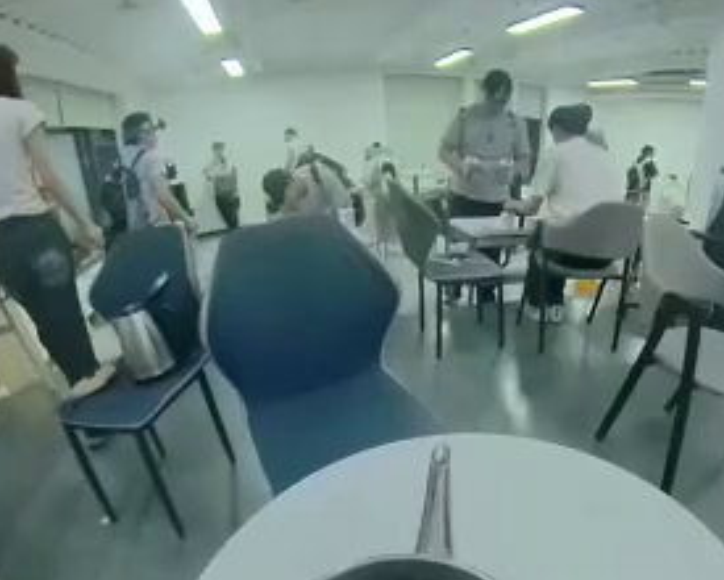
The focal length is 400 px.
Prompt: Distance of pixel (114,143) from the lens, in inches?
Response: It's 232.6 in away.

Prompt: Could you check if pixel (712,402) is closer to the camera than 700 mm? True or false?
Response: false

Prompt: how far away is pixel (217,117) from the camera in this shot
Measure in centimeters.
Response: I'd say 634.4 cm.

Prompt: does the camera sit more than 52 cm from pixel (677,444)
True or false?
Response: true

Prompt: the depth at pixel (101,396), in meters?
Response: The depth is 1.085 m.

